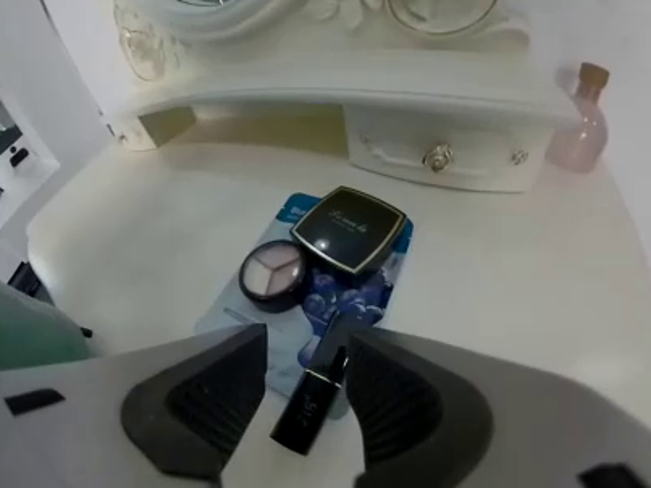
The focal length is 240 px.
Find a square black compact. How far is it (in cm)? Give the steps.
Location: (348, 231)
Opposite edges: (312, 207), (389, 255)
Size in pixels = sqrt((389 - 312)^2 + (255 - 207)^2) = 91 px
Actual size ≈ 6.9 cm
Depth = focal length * actual size / size in pixels = 240 * 6.9 / 91 = 18.2 cm
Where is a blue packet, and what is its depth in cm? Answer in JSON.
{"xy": [372, 290], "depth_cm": 15.4}
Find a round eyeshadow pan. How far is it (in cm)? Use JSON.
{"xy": [270, 273], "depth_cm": 16.4}
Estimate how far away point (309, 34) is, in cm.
26.9
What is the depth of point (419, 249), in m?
0.175
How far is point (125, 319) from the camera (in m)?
0.181
